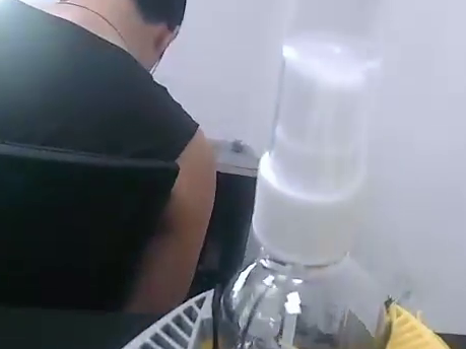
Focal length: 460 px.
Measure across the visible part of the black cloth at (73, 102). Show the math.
Real size ≈ 15.5 cm
Endpoints: (68, 149), (83, 30)
Size in the image = √((83 − 68)² + (149 − 30)²) = 120 px
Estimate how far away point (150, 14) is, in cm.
70.3
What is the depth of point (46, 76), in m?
0.539
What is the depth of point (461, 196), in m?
0.983
